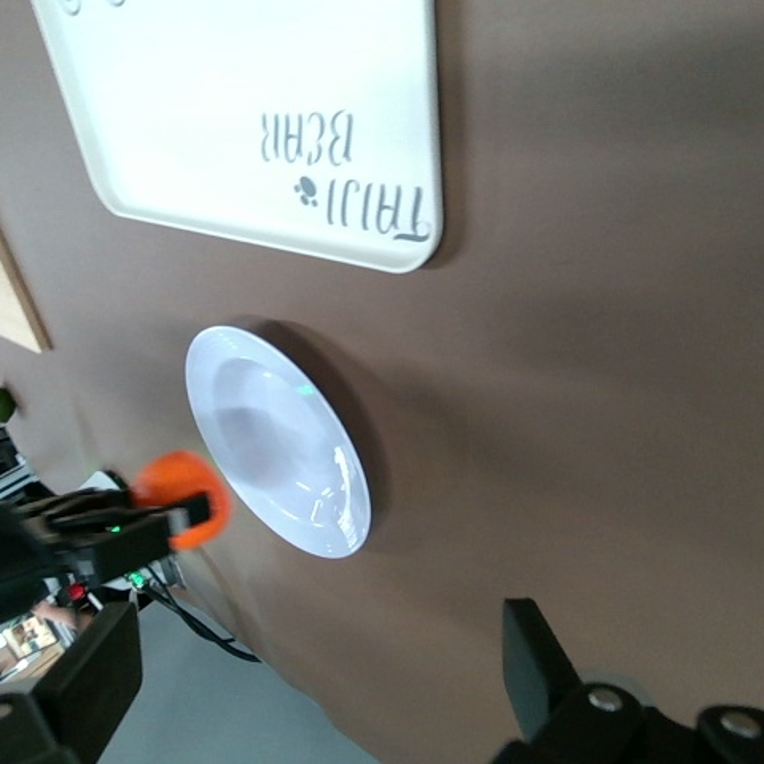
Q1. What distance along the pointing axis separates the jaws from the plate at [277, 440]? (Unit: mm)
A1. 383 millimeters

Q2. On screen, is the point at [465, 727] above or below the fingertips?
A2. Below

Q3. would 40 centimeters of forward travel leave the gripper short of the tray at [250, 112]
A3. No

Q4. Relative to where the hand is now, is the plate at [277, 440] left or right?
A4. Left

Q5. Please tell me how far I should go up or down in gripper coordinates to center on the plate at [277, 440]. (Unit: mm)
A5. Down by 34 millimeters

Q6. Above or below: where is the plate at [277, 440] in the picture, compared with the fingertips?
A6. Above

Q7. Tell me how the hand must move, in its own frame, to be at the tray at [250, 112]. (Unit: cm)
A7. Left by 5.8 centimeters, then up by 20.5 centimeters, then forward by 25.1 centimeters

